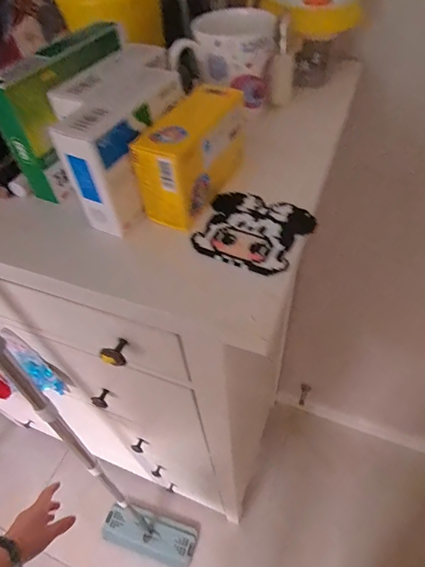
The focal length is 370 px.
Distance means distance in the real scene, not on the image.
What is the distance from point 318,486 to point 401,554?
28.8 cm

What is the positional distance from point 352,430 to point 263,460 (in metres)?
0.341

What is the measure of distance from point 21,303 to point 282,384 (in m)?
1.080

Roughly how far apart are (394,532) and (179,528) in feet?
2.295

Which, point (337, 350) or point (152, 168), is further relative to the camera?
point (337, 350)

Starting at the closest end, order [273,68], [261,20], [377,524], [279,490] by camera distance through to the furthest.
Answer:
[261,20] < [273,68] < [377,524] < [279,490]

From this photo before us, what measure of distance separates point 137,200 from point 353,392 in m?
1.199

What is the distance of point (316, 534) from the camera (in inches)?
48.09

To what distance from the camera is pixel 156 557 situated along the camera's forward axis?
4.054 ft

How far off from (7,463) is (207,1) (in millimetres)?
1643

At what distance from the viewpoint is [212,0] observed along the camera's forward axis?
53.8cm

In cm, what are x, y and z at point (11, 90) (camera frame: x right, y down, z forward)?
(-15.9, -15.3, 29.3)

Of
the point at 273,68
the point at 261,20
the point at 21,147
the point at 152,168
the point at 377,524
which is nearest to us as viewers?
the point at 152,168

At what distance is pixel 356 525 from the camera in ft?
3.934

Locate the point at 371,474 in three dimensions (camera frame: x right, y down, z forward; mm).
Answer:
(536, 643, 1246)

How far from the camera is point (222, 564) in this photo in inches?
47.90

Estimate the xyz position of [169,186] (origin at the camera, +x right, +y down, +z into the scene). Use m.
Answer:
(-0.035, -0.079, 0.300)

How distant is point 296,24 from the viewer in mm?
409

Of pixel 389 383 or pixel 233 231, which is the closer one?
pixel 233 231

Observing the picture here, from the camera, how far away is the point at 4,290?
0.443 m

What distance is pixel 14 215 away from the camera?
401 mm

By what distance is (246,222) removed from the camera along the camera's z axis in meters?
0.336

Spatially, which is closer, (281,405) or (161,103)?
(161,103)
